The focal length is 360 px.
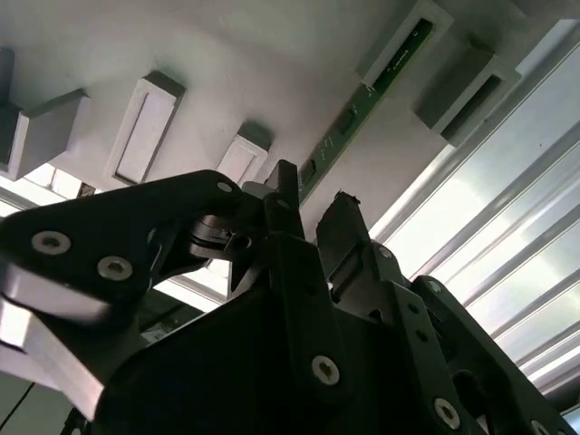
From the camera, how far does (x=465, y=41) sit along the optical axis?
5.92 inches

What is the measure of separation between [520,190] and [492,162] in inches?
1.00

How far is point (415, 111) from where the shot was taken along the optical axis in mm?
167

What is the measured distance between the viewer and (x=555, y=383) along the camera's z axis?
0.28 meters

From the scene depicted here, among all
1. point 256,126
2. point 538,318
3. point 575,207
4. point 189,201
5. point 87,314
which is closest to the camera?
point 87,314

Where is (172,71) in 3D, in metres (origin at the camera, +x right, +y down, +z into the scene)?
(-0.053, -0.065, 0.162)

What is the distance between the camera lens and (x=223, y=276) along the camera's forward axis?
0.24 m

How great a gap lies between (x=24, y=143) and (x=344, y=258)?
0.442 feet

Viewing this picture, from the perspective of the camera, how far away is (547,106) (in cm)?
17.1

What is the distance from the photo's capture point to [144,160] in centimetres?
17.7

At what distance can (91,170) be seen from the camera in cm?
19.0

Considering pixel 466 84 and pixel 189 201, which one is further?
pixel 466 84

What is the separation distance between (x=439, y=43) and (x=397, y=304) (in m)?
0.12

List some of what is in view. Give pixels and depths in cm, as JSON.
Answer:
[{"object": "grey holder tray", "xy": [227, 53], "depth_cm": 15.7}]

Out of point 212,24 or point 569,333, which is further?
point 569,333

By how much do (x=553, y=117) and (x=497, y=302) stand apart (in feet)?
0.40

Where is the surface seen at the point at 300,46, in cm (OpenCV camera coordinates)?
(0.5, -7.3, 15.5)

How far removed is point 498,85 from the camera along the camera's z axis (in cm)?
13.7
